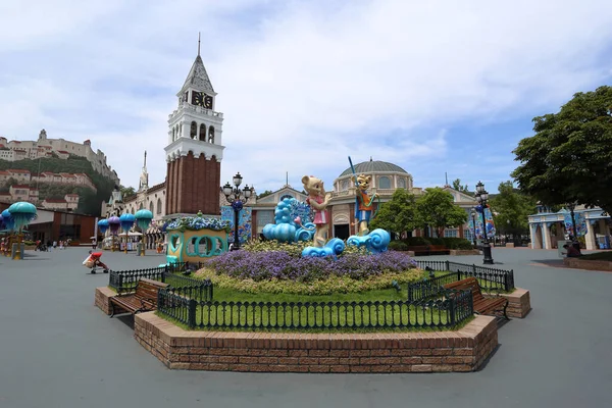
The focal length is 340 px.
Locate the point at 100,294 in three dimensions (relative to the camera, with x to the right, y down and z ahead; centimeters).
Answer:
(-547, 240, 909)

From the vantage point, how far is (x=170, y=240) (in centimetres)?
1803

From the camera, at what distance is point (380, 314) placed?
20.7 ft

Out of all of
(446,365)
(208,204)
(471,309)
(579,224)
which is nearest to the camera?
(446,365)

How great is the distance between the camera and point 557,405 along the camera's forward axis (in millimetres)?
3844

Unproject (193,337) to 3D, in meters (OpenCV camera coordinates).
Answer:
(-1.60, 1.89, 4.85)

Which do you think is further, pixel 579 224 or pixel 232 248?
pixel 579 224

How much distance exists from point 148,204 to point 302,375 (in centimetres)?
6129

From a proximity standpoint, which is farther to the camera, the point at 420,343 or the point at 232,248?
the point at 232,248

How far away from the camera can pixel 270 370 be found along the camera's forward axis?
4730 mm

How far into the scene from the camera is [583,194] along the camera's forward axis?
1781 cm

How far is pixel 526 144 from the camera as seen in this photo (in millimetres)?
20047

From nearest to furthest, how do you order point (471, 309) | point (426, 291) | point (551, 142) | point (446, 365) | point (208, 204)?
1. point (446, 365)
2. point (471, 309)
3. point (426, 291)
4. point (551, 142)
5. point (208, 204)

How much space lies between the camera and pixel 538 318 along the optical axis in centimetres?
770

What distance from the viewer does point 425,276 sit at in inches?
412

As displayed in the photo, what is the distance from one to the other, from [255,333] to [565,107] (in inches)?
876

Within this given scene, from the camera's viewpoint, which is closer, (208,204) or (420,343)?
(420,343)

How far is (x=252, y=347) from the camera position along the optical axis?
4758mm

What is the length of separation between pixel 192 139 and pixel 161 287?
43461mm

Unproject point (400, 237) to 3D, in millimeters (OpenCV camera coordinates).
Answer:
(10489, 3685, 37969)

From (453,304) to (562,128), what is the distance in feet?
58.9

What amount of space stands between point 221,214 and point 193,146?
11.1 m

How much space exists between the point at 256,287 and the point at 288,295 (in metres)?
0.93
